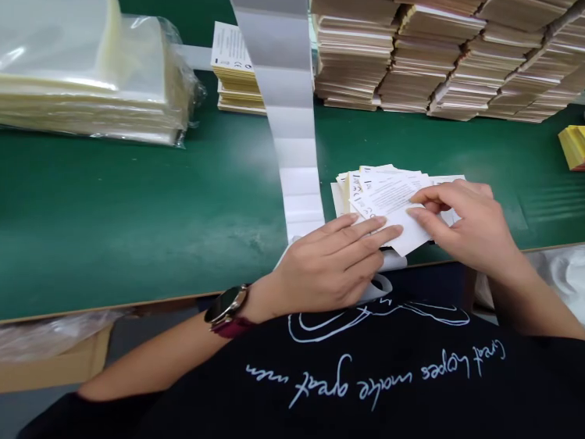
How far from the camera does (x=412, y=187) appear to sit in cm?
22.7

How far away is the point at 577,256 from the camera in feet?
1.01

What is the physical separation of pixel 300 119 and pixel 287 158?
0.06m

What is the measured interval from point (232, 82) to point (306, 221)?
20.0 centimetres

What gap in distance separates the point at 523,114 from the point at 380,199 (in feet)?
1.15

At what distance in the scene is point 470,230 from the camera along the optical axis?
0.548 feet

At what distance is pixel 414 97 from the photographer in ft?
0.97

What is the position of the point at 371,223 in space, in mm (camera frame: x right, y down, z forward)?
(68, 5, 210)

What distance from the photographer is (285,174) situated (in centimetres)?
29.8

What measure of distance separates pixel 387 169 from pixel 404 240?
4.89 inches

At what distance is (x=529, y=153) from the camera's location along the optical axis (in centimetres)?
29.7

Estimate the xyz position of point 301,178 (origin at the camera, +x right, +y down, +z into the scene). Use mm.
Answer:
(11, -63, 296)

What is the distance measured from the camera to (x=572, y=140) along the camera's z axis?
27.6 cm

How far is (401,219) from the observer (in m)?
0.22

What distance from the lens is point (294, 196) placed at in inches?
11.84

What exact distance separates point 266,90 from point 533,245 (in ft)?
1.38

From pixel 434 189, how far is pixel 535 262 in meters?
0.44

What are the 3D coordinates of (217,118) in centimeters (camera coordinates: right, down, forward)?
(-8.3, -16.0, 33.0)
